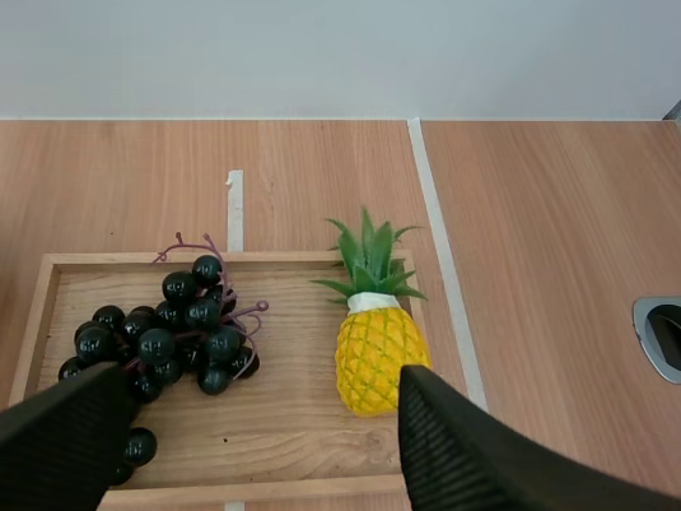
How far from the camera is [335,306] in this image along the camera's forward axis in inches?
13.90

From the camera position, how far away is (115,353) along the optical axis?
276 millimetres

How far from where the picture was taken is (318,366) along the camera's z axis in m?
0.331

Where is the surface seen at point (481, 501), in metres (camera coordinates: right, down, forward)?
(0.020, 0.035, 0.072)

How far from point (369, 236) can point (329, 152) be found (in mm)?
142

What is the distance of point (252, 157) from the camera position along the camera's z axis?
0.420 m

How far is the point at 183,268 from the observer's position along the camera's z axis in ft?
1.128

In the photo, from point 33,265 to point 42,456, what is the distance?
0.320m

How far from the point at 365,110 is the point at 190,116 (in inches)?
6.18

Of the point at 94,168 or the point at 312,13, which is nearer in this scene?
the point at 312,13

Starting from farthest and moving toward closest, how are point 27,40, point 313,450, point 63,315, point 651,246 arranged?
point 651,246
point 27,40
point 63,315
point 313,450

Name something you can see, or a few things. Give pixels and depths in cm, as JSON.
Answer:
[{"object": "pineapple", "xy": [377, 353], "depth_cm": 28.2}, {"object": "tray", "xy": [290, 454], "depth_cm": 30.2}]

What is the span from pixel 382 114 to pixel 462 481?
410 mm

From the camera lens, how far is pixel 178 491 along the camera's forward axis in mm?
271

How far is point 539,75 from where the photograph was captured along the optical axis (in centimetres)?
43.5

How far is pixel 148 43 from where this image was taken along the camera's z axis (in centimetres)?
36.3

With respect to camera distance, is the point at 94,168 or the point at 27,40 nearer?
the point at 27,40

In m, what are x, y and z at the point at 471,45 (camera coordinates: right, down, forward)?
(0.105, -0.168, 0.399)
